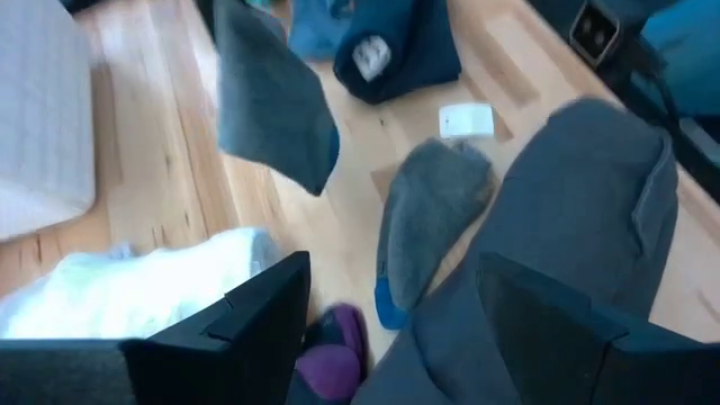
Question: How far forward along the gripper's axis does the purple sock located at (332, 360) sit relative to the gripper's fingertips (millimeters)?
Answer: 101 mm

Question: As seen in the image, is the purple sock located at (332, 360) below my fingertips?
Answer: yes

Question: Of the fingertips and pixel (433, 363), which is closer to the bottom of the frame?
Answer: pixel (433, 363)

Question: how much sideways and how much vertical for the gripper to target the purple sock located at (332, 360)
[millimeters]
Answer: left: 32 mm; down: 129 mm

